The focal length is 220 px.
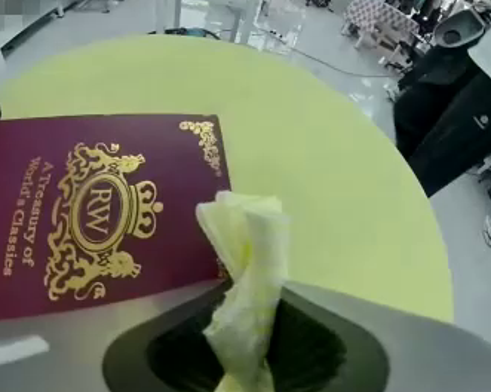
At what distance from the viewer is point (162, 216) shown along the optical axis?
12.6cm

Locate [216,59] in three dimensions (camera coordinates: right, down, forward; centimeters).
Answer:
(-4.5, -19.5, 28.6)

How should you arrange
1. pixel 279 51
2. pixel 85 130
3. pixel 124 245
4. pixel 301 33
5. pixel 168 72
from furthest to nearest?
pixel 301 33
pixel 279 51
pixel 168 72
pixel 85 130
pixel 124 245

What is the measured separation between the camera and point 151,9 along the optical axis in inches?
70.48

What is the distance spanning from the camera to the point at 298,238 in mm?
192

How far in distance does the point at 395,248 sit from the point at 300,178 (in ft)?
0.421

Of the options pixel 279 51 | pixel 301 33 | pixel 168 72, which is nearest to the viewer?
pixel 168 72

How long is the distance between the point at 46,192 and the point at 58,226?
2.5 cm

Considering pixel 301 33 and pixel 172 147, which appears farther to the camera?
pixel 301 33

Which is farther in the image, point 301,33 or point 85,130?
point 301,33

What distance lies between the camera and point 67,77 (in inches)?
8.31

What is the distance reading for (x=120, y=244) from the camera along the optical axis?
113 millimetres

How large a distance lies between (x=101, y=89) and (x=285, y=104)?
227 millimetres

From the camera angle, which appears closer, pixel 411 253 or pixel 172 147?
pixel 172 147

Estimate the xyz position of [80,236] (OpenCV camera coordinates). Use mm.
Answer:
(-90, 24, 108)

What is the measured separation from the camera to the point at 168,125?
6.20 inches

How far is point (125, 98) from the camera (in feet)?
0.713

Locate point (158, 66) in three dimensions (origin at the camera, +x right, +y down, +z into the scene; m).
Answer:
(-0.117, -0.167, 0.254)

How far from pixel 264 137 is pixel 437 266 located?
0.834ft

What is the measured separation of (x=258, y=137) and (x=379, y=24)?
3.316 m

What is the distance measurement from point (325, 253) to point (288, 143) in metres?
0.124

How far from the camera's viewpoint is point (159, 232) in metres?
0.121

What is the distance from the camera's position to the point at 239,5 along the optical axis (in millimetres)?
940
